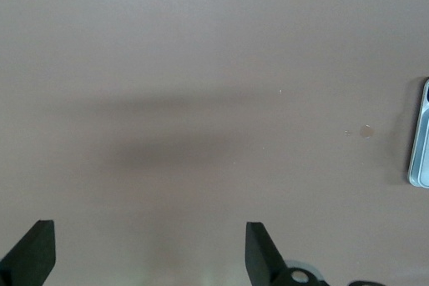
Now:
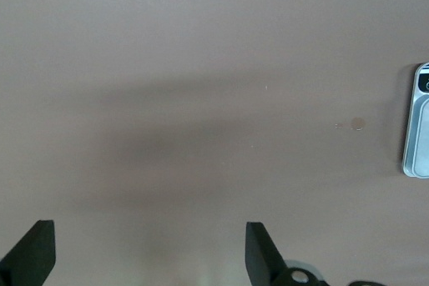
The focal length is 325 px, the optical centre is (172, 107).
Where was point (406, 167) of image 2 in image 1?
[411, 176]
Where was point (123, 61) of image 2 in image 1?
[145, 57]
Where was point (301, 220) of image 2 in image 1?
[307, 224]
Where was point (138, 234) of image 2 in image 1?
[145, 230]
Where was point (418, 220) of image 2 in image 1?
[421, 231]
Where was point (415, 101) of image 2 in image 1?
[423, 112]
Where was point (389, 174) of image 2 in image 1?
[395, 183]
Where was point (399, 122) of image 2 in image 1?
[406, 132]
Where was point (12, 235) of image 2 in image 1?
[21, 224]
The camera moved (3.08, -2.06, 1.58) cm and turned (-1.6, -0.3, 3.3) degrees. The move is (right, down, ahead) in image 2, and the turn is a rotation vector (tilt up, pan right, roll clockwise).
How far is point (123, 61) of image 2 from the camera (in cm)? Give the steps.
Match in image 1: (145, 57)
Lens distortion: small
Without the rotation = (145, 57) rotated by (1.6, 0.3, -3.3) degrees = (143, 49)
Disparity in x = 143 - 123 = 20 px
Pixels from centre = 143 - 172 = -29 px
Depth = (focal length * move right - pixels from centre * move ahead) / disparity = (325 * 3.08 - (-29) * 1.58) / 20 = (1001 - (-45.82)) / 20 = 1046.82 / 20 = 52.3 cm
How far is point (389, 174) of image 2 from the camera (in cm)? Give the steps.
Match in image 1: (395, 183)
Lens distortion: small
Without the rotation = (395, 183) rotated by (1.6, 0.3, -3.3) degrees = (400, 161)
Disparity in y = 161 - 174 = -13 px
Pixels from centre = 161 - 107 = 54 px
Depth = (focal length * move down - pixels from centre * move ahead) / disparity = (325 * (-2.06) - 54 * 1.58) / (-13) = (-669.5 - 85.32) / (-13) = -754.82 / (-13) = 58.1 cm
